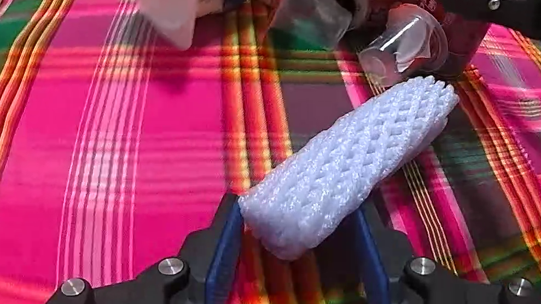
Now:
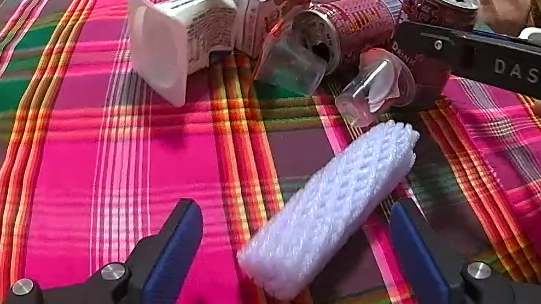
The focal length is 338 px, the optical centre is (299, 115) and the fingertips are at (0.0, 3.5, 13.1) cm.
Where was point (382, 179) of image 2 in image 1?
[417, 139]
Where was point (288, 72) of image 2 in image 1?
[308, 23]
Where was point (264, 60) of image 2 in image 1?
[283, 7]
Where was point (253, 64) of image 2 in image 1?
[270, 12]
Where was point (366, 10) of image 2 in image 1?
out of view
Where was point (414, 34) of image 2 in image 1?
out of view
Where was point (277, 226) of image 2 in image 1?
[285, 175]
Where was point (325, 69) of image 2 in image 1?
[349, 23]
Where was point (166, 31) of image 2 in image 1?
out of view
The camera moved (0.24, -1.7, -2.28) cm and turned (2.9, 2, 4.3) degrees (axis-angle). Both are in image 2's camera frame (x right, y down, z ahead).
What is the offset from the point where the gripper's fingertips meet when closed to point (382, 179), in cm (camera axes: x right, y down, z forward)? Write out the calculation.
Match in image 1: (417, 139)
Lens distortion: small
With the camera's turn undone = (417, 139) rotated by (-2.9, -2, -4.3) degrees = (406, 147)
Parallax in y = 147 - 179 = -32 px
Pixels from centre = 147 - 115 = 32 px
Depth = (focal length × move down - pixels from centre × move ahead) / parallax = (338 × (-1.7) - 32 × (-2.28)) / (-32) = (-574.6 - (-72.96)) / (-32) = -501.64 / (-32) = 15.7 cm
Right of the camera ≈ 4.0 cm
Down from the camera ≈ 3.1 cm
From the fingertips = (right, down, depth) - fingertips = (4.0, 3.1, 15.7) - (0.0, 3.5, 13.1) = (4.0, -0.4, 2.6) cm
Between the fingers? no
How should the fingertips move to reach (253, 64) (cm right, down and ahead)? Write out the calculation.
Match in image 1: (270, 12)
Lens distortion: too large to triangulate
Depth ≈ 24.1 cm
Right of the camera = (x - centre x) × depth / focal length = (253 - 299) × 24.1 / 338 = -3.3 cm
Down from the camera = (y - centre y) × depth / focal length = (64 - 115) × 24.1 / 338 = -3.6 cm
From the fingertips = (right, down, depth) - fingertips = (-3.3, -3.6, 24.1) - (0.0, 3.5, 13.1) = (-3.3, -7.1, 11.0) cm
Between the fingers? no
